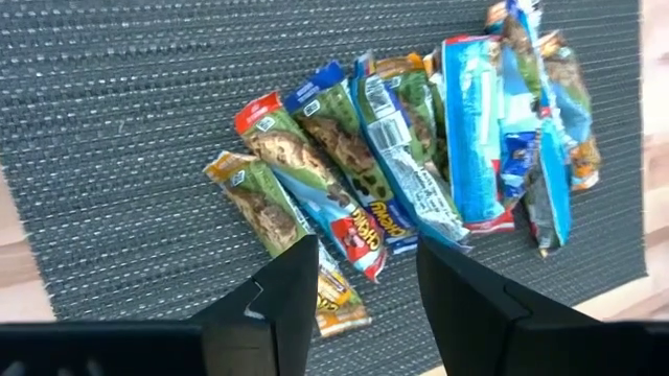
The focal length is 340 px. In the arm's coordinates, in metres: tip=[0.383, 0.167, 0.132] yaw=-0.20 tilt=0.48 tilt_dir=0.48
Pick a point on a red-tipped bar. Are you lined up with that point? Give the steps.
Red-tipped bar: pixel (314, 184)
Where the gripper would land: (294, 216)
Error right in the picture ≈ 0.011 m
Error up in the picture ≈ 0.018 m
Picture right, in the arm's axes = (cos(yaw), sin(yaw)) = (cos(-0.20), sin(-0.20)) = (0.980, -0.199)
Picture up, in the arm's axes = (-sin(yaw), cos(yaw)) = (0.199, 0.980)
Move = error right × picture right + error up × picture up = 0.011 × (0.980, -0.199) + 0.018 × (0.199, 0.980) = (0.014, 0.015) m
Target = tip + move = (0.383, 0.167) + (0.014, 0.015) = (0.397, 0.182) m
Length of the move = √(0.014² + 0.015²) = 0.021 m
Lined up (within 0.02 m)? 0.021 ≥ 0.02, so no
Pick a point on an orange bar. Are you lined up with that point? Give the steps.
Orange bar: pixel (262, 210)
Where the gripper would land: (294, 216)
Error right in the picture ≈ -0.019 m
Error up in the picture ≈ 0.004 m
Picture right, in the arm's axes = (cos(yaw), sin(yaw)) = (cos(-0.20), sin(-0.20)) = (0.980, -0.199)
Picture up, in the arm's axes = (-sin(yaw), cos(yaw)) = (0.199, 0.980)
Move = error right × picture right + error up × picture up = -0.019 × (0.980, -0.199) + 0.004 × (0.199, 0.980) = (-0.018, 0.008) m
Target = tip + move = (0.383, 0.167) + (-0.018, 0.008) = (0.365, 0.175) m
Length of the move = √((-0.018)² + 0.008²) = 0.01970 m
Lined up (within 0.02 m)? 0.01970 < 0.02, so yes
